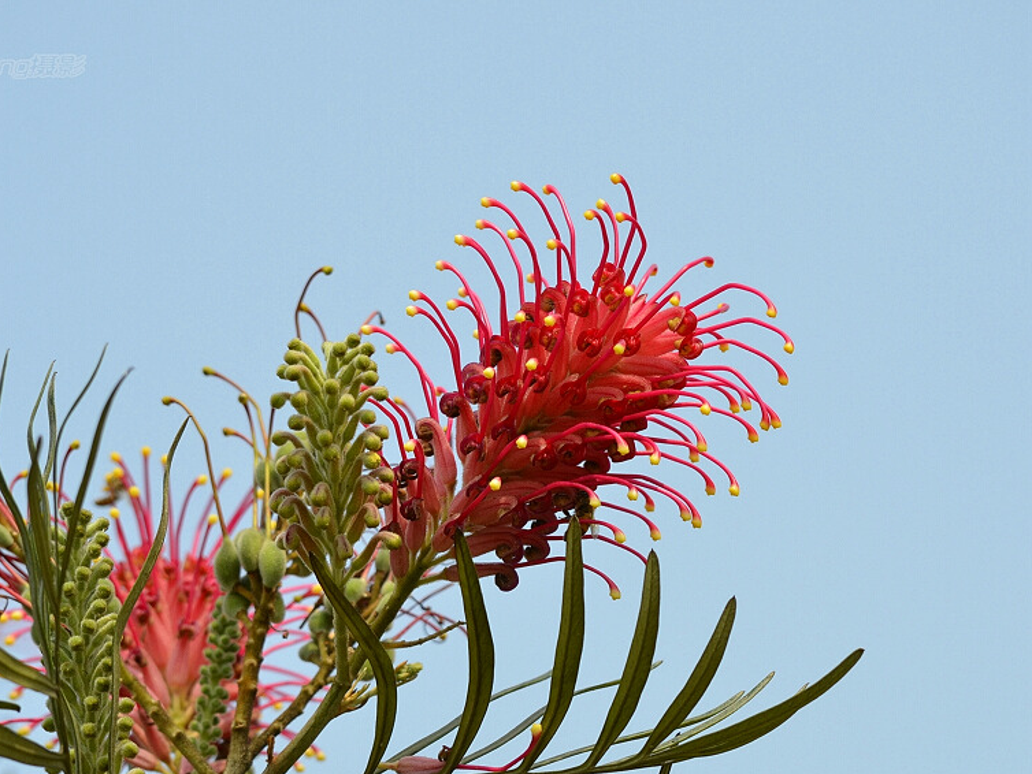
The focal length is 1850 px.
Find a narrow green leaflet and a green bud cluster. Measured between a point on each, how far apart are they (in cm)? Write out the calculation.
Narrow green leaflet: pixel (565, 646), depth: about 44.6 cm
Green bud cluster: pixel (92, 681), depth: about 45.8 cm
Gap across the image: about 11.7 cm
Depth gap = 45.8 - 44.6 = 1.2 cm
Distance = sqrt(gap across the image^2 + depth gap^2) = sqrt(11.7^2 + 1.2^2) = 11.8 cm
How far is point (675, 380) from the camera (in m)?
0.522
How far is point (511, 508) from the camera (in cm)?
50.0
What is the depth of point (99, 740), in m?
0.459
